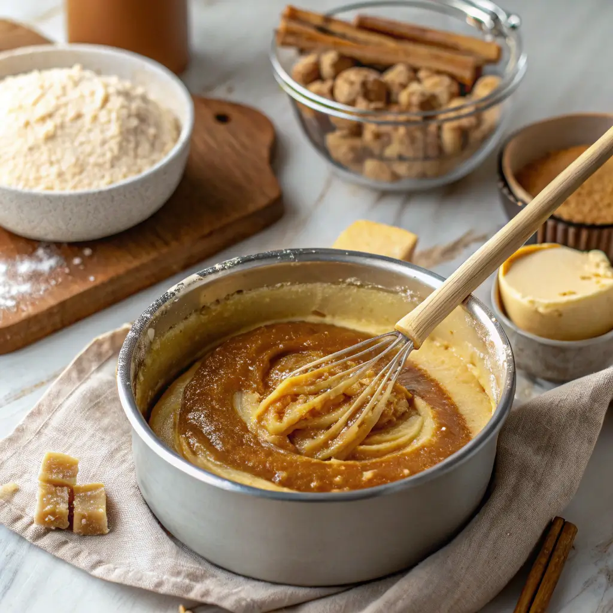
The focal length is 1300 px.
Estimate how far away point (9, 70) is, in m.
0.90
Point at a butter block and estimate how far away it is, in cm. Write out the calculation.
Pixel: (378, 239)
Opposite edges: (339, 235), (415, 245)
Span in the image = √((415 − 339)² + (245 − 235)²) = 77 px
Actual span ≈ 4.8 cm
Depth = focal length × actual span ÷ span in the image = 1300 × 4.8 ÷ 77 = 81.0 cm
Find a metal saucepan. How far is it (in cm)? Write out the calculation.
Pixel: (301, 515)
Opposite edges: (120, 353), (460, 525)
Span in the image = √((460 − 120)² + (525 − 353)²) = 381 px
Actual span ≈ 18.2 cm
Depth = focal length × actual span ÷ span in the image = 1300 × 18.2 ÷ 381 = 62.1 cm
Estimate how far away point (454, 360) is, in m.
0.71
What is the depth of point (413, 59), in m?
0.92
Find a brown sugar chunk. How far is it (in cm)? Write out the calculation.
Pixel: (90, 509)
Opposite edges: (90, 483), (90, 534)
Span in the image = 534 − 483 = 51 px
Actual span ≈ 2.6 cm
Depth = focal length × actual span ÷ span in the image = 1300 × 2.6 ÷ 51 = 66.3 cm
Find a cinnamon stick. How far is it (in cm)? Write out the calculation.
Pixel: (379, 51)
Opposite edges: (276, 33), (477, 70)
Span in the image = √((477 − 276)² + (70 − 33)²) = 204 px
Actual span ≈ 14.5 cm
Depth = focal length × actual span ÷ span in the image = 1300 × 14.5 ÷ 204 = 92.4 cm
